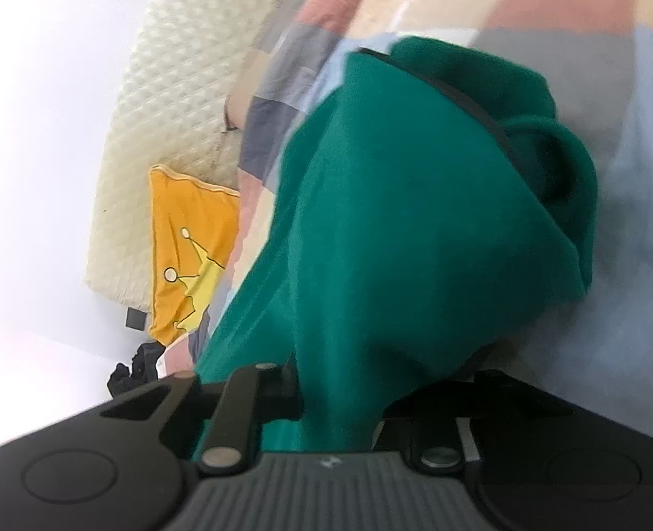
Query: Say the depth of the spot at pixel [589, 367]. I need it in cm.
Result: Around 11.3cm.
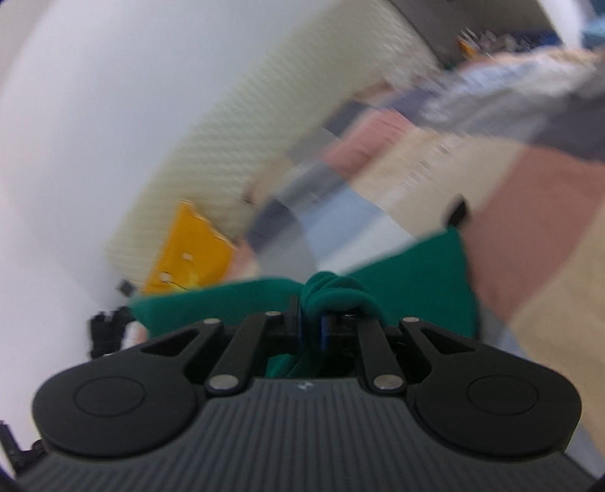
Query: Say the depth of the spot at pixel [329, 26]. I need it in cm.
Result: Around 92.4cm.
